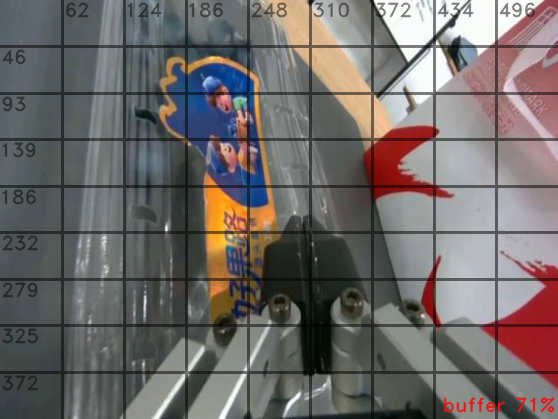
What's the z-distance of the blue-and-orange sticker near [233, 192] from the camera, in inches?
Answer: 5.2 in.
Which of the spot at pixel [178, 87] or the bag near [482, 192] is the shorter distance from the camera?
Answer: The spot at pixel [178, 87].
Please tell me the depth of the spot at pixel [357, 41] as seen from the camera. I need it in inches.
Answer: 114.4 in.
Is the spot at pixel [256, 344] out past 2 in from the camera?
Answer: Yes.
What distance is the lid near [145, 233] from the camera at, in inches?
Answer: 4.8 in.
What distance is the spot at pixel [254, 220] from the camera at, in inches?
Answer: 5.2 in.
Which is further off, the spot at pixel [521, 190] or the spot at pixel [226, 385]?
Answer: The spot at pixel [521, 190].
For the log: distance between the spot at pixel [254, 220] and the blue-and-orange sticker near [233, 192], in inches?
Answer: 0.5 in.
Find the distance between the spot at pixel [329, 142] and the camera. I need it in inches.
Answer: 12.7 in.
